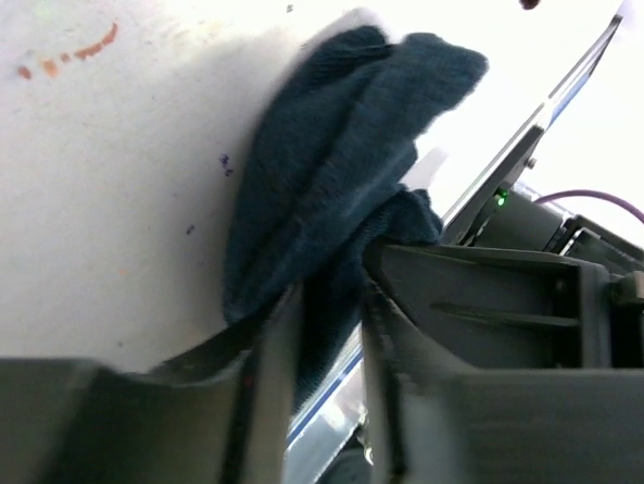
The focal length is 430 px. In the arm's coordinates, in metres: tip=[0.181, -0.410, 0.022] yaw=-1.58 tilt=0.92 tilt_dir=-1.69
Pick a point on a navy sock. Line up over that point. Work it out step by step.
Navy sock: at (326, 170)
Where the gripper would land: (329, 288)
Error right in the image ≈ -0.001 m
Error up in the image ≈ 0.061 m
Image right, in the arm's axes = (cos(yaw), sin(yaw)) = (cos(-1.58), sin(-1.58)) = (-0.009, -1.000)
Image up, in the arm's axes = (-sin(yaw), cos(yaw)) = (1.000, -0.009)
Move = error right × image right + error up × image up = -0.001 × (-0.009, -1.000) + 0.061 × (1.000, -0.009) = (0.061, 0.000) m
Goal = tip + move = (0.181, -0.410) + (0.061, 0.000) = (0.242, -0.410) m
Length of the move = √(0.061² + 0.000²) = 0.061 m
Lined up to begin with (within 0.02 m)? 0.061 ≥ 0.02, so no
